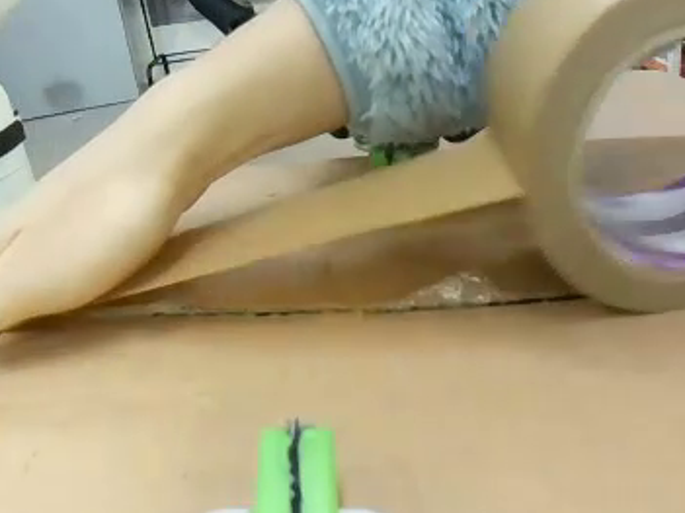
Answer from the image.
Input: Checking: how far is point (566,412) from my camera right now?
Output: Maybe 6.8 inches.
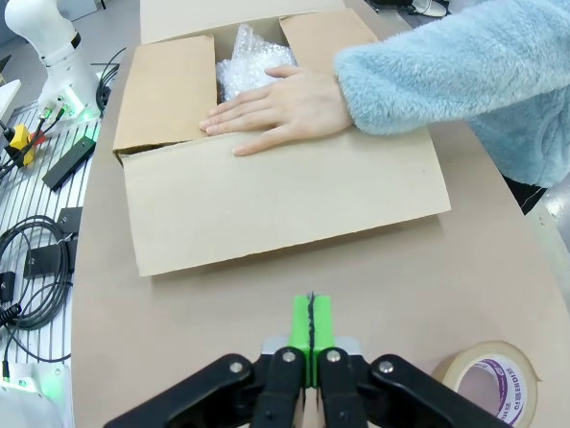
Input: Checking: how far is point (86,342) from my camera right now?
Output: Maybe 12.8 inches.
